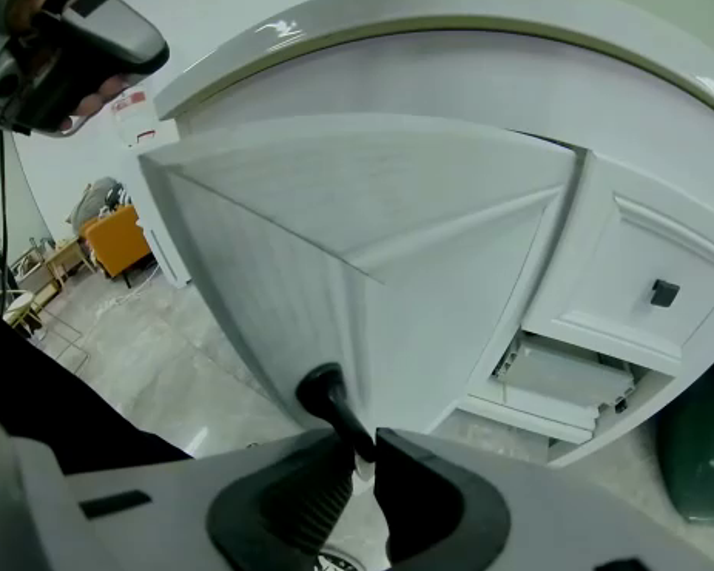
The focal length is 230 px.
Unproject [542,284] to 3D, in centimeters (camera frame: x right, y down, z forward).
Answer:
(20.6, -0.6, 21.8)

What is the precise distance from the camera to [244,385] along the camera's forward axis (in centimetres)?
70.1

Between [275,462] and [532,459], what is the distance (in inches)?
27.74

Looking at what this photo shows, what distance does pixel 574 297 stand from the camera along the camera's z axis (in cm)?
20.2

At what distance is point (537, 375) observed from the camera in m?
0.32

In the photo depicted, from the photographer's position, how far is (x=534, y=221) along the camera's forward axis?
185 millimetres

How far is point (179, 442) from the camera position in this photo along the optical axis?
1.726ft

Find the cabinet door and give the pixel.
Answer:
(384, 239)

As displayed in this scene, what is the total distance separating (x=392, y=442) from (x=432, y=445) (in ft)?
0.05

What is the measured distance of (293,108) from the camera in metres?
0.26

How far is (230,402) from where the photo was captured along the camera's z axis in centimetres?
64.8

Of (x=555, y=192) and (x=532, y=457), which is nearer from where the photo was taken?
(x=555, y=192)

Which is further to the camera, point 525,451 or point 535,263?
point 525,451

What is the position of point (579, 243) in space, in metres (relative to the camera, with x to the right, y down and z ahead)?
(0.217, -0.049, 0.176)

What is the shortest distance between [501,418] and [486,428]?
0.552 ft

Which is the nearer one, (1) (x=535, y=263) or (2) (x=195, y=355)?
(1) (x=535, y=263)

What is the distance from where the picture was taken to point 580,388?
0.28 m
